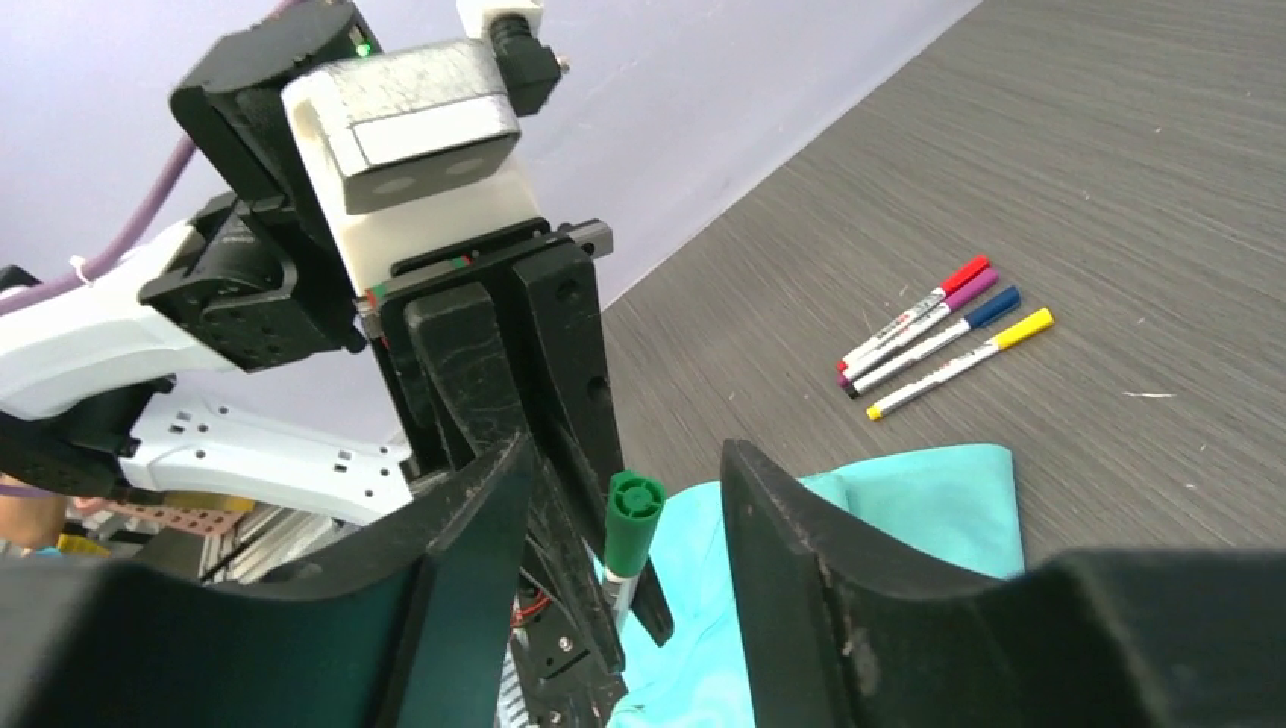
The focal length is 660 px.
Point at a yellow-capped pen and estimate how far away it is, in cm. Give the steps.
Position in the image: (1038, 322)
Endpoints: (868, 414), (1051, 314)
Size in pixels = √((1051 − 868)² + (414 − 314)²) = 209 px
Physical size ≈ 14.0 cm
Distance from the camera = focal length × physical size ÷ size in pixels = 660 × 14.0 ÷ 209 = 44.2 cm
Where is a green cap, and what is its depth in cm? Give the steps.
Position in the image: (636, 493)
Endpoints: (605, 517), (654, 532)
Size in pixels = √((654 − 605)² + (532 − 517)²) = 51 px
Physical size ≈ 1.2 cm
Distance from the camera = focal length × physical size ÷ size in pixels = 660 × 1.2 ÷ 51 = 15.5 cm
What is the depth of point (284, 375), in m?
0.728
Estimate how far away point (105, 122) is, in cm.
54.2
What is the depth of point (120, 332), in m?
0.299
